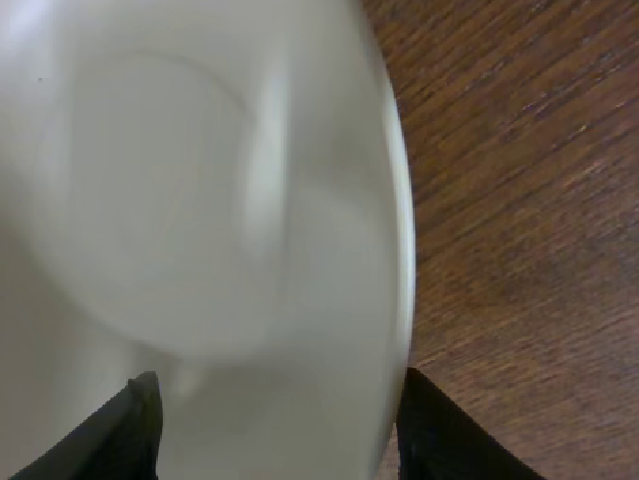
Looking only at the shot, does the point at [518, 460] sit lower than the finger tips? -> Yes
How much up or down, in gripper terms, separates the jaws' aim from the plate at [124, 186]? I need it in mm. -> Up 22 mm
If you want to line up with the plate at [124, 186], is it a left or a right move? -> Left
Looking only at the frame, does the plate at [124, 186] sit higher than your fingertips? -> Yes
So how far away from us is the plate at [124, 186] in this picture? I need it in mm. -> Approximately 154 mm
